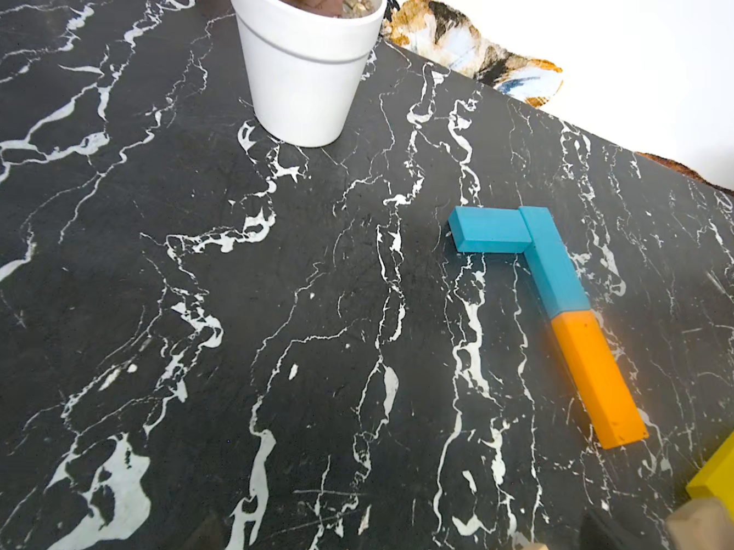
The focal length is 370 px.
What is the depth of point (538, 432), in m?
0.23
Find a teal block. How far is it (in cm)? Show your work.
Location: (553, 270)
Edges: (525, 207), (569, 310)
Span in pixels = sqrt((569 - 525)**2 + (310 - 207)**2) = 112 px
Real span ~ 8.6 cm
Distance from the camera = focal length * real span / span in pixels = 370 * 8.6 / 112 = 28.4 cm
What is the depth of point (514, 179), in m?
0.33
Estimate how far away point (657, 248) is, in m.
0.35
